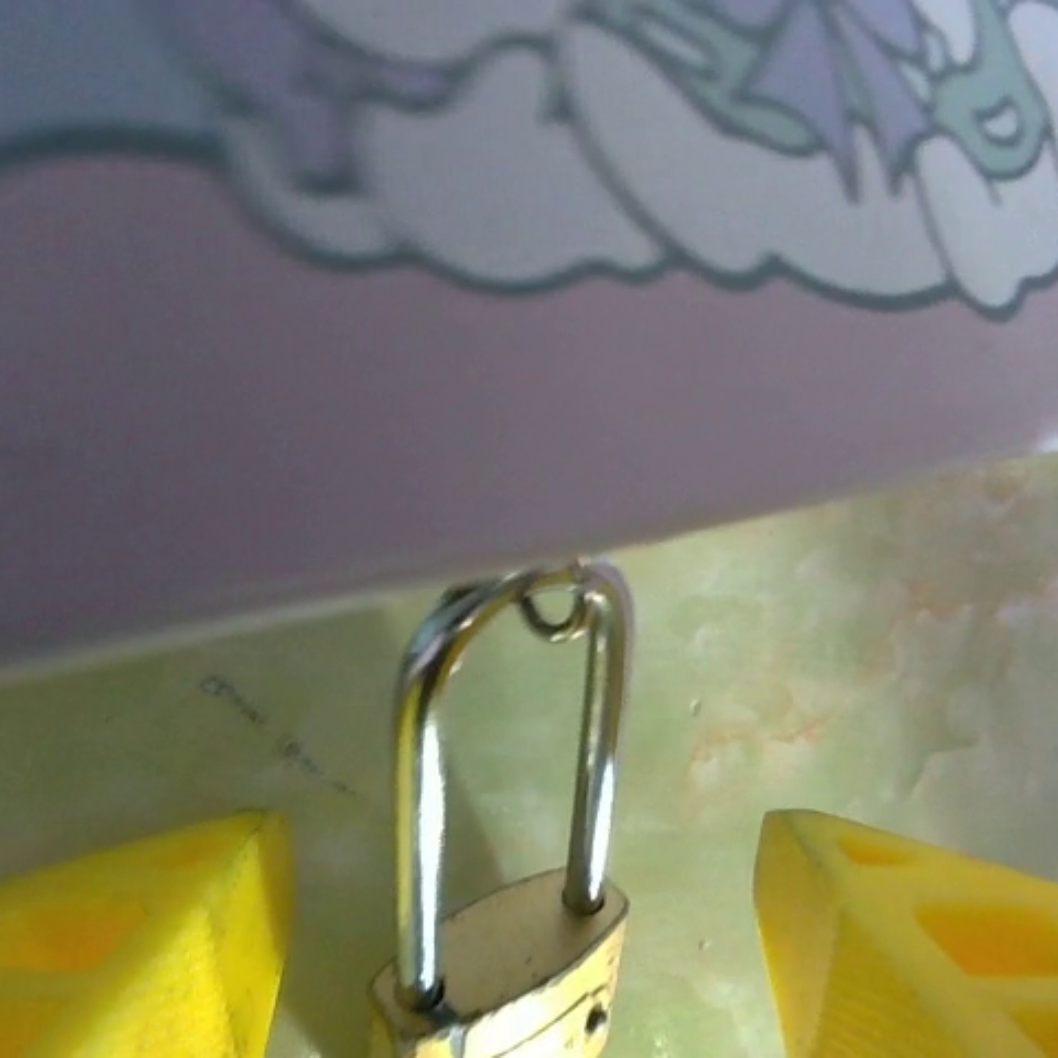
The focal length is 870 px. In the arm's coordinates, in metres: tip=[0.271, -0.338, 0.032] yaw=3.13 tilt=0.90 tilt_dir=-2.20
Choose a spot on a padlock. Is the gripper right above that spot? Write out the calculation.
Padlock: at (510, 979)
Where the gripper would land: (440, 783)
Offset right in the image: about -0.002 m
Offset up in the image: about -0.018 m
Image right, in the arm's axes = (cos(yaw), sin(yaw)) = (cos(3.13), sin(3.13)) = (-1.000, 0.012)
Image up, in the arm's axes = (-sin(yaw), cos(yaw)) = (-0.012, -1.000)
Move = offset right * image right + offset up * image up = -0.002 * (-1.000, 0.012) + (-0.018) * (-0.012, -1.000) = (0.002, 0.018) m
New position = tip + move = (0.271, -0.338) + (0.002, 0.018) = (0.273, -0.320) m
Distance to move = sqrt(0.002^2 + 0.018^2) = 0.018 m
Lined up (within 0.02 m)? 0.018 < 0.02, so yes
